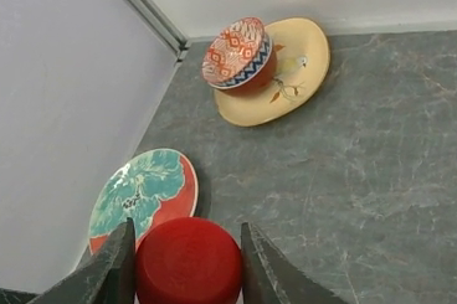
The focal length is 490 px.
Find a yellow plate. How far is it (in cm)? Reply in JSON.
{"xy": [301, 41], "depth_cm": 75.8}
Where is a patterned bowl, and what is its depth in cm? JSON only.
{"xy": [234, 49], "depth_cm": 76.9}
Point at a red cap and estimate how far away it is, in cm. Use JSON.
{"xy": [188, 256], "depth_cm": 13.4}
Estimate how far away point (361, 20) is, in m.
0.722
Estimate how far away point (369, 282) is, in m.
0.537
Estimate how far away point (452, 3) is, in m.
0.632
